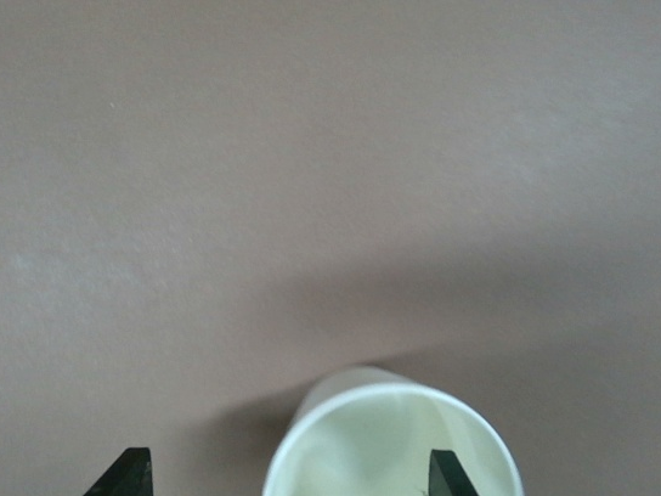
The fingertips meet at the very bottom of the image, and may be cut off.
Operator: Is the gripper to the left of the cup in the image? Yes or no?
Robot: Yes.
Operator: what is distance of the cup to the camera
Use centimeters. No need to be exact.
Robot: 21
